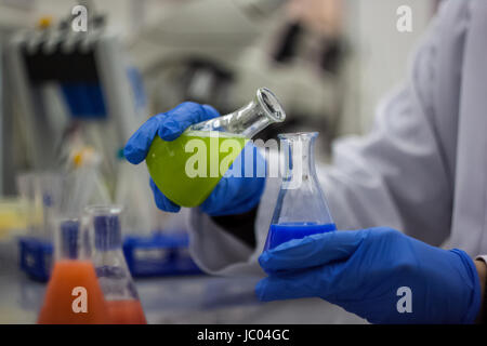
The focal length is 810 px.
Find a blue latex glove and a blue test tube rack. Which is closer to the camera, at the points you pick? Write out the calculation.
Blue latex glove: pixel (374, 276), depth: about 66.3 cm
Blue test tube rack: pixel (135, 254), depth: about 108.1 cm
Comparison: 66.3 < 108.1
Closer: blue latex glove
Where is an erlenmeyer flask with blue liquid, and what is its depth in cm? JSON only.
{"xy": [299, 194], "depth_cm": 70.8}
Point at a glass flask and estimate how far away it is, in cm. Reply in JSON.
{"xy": [208, 150], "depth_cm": 70.9}
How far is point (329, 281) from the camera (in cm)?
66.7
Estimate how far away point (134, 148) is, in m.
0.715
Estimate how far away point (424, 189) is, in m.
1.076
